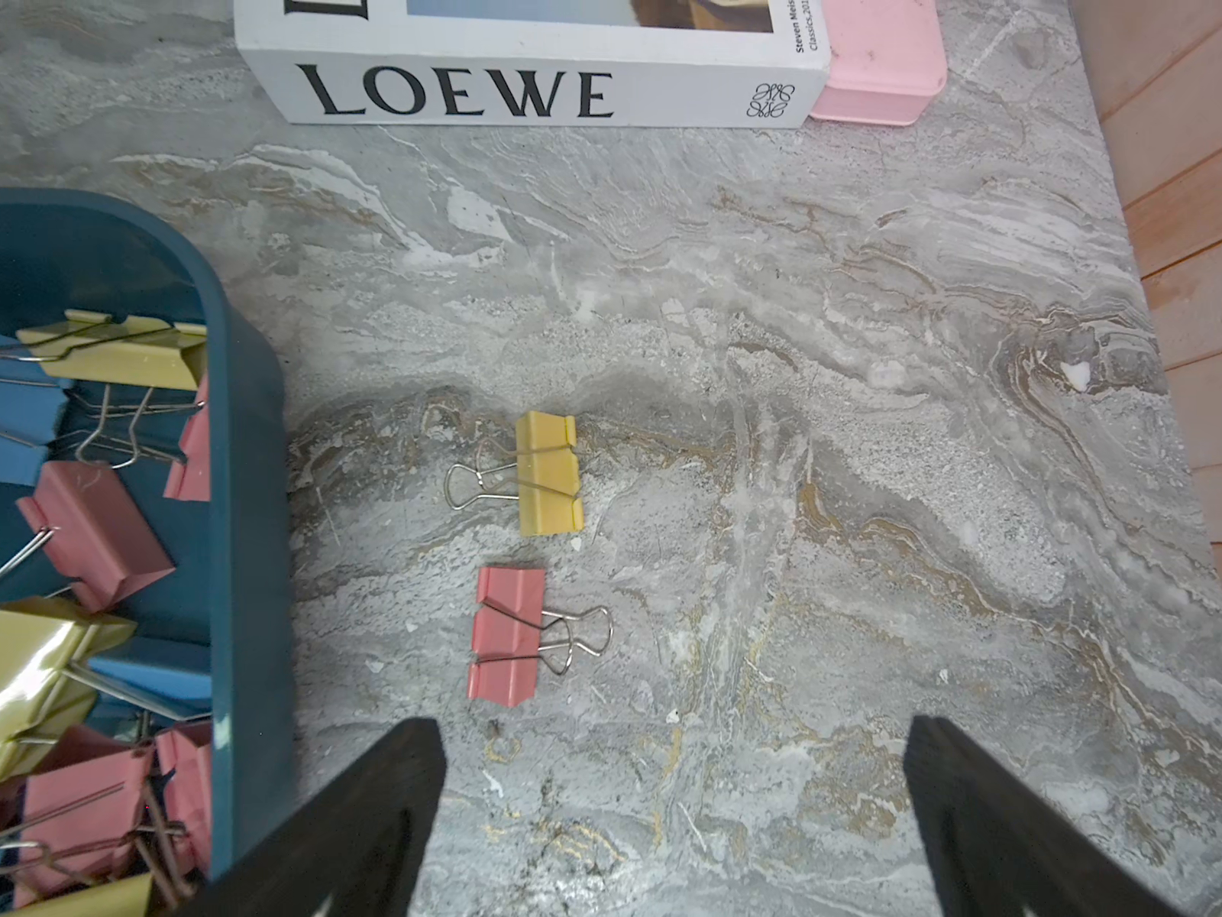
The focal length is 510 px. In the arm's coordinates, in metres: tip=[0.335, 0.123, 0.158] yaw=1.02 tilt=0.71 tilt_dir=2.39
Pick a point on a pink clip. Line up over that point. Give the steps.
Pink clip: at (105, 549)
Spot straight below the gripper: (627, 646)
Error right in the picture ≈ -0.198 m
Error up in the picture ≈ 0.037 m
Picture right, in the arm's axes = (cos(yaw), sin(yaw)) = (cos(1.02), sin(1.02)) = (0.523, 0.852)
Picture up, in the arm's axes = (-sin(yaw), cos(yaw)) = (-0.852, 0.523)
Move = error right × picture right + error up × picture up = -0.198 × (0.523, 0.852) + 0.037 × (-0.852, 0.523) = (-0.135, -0.149) m
New position = tip + move = (0.335, 0.123) + (-0.135, -0.149) = (0.200, -0.026) m
Distance to move = √((-0.135)² + (-0.149)²) = 0.201 m
Lined up before the move (within 0.02 m)? 0.201 ≥ 0.02, so no
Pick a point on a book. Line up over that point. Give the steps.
Book: at (348, 62)
Spot straight below the gripper: (627, 646)
Error right in the picture ≈ -0.133 m
Error up in the picture ≈ 0.233 m
Picture right, in the arm's axes = (cos(yaw), sin(yaw)) = (cos(1.02), sin(1.02)) = (0.523, 0.852)
Picture up, in the arm's axes = (-sin(yaw), cos(yaw)) = (-0.852, 0.523)
Move = error right × picture right + error up × picture up = -0.133 × (0.523, 0.852) + 0.233 × (-0.852, 0.523) = (-0.268, 0.009) m
New position = tip + move = (0.335, 0.123) + (-0.268, 0.009) = (0.067, 0.132) m
Distance to move = √((-0.268)² + 0.009²) = 0.268 m
Lined up before the move (within 0.02 m)? 0.268 ≥ 0.02, so no
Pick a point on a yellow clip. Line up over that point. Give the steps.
Yellow clip: at (145, 351)
Spot straight below the gripper: (627, 646)
Error right in the picture ≈ -0.196 m
Error up in the picture ≈ 0.109 m
Picture right, in the arm's axes = (cos(yaw), sin(yaw)) = (cos(1.02), sin(1.02)) = (0.523, 0.852)
Picture up, in the arm's axes = (-sin(yaw), cos(yaw)) = (-0.852, 0.523)
Move = error right × picture right + error up × picture up = -0.196 × (0.523, 0.852) + 0.109 × (-0.852, 0.523) = (-0.195, -0.110) m
New position = tip + move = (0.335, 0.123) + (-0.195, -0.110) = (0.140, 0.013) m
Distance to move = √((-0.195)² + (-0.110)²) = 0.224 m
Lined up before the move (within 0.02 m)? 0.224 ≥ 0.02, so no
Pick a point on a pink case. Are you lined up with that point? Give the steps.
Pink case: at (888, 59)
Spot straight below the gripper: (627, 646)
Error right in the picture ≈ 0.137 m
Error up in the picture ≈ 0.299 m
Picture right, in the arm's axes = (cos(yaw), sin(yaw)) = (cos(1.02), sin(1.02)) = (0.523, 0.852)
Picture up, in the arm's axes = (-sin(yaw), cos(yaw)) = (-0.852, 0.523)
Move = error right × picture right + error up × picture up = 0.137 × (0.523, 0.852) + 0.299 × (-0.852, 0.523) = (-0.183, 0.273) m
New position = tip + move = (0.335, 0.123) + (-0.183, 0.273) = (0.152, 0.396) m
Distance to move = √((-0.183)² + 0.273²) = 0.329 m
Lined up (within 0.02 m)? 0.329 ≥ 0.02, so no
